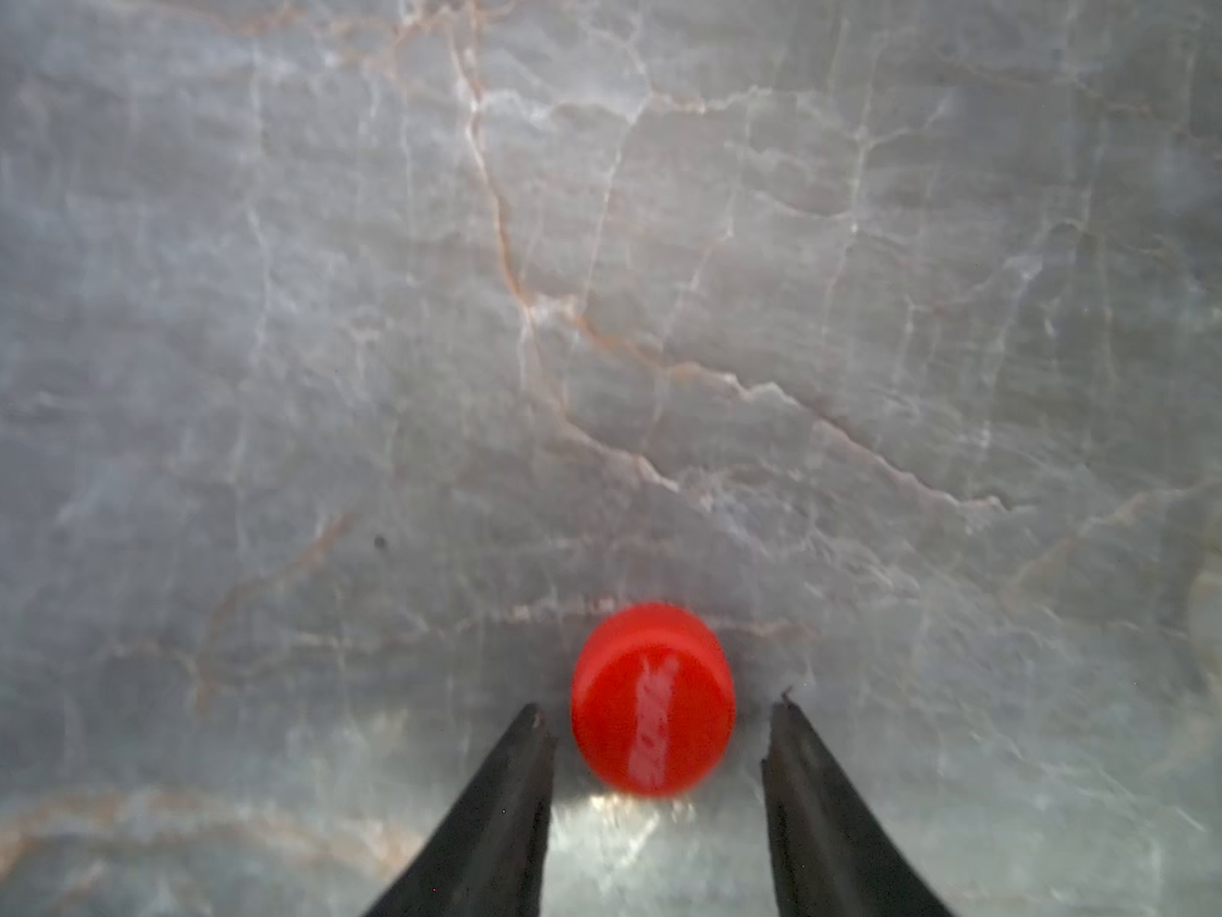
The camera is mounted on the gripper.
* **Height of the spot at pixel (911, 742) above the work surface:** 0.000 m
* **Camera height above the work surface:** 0.095 m
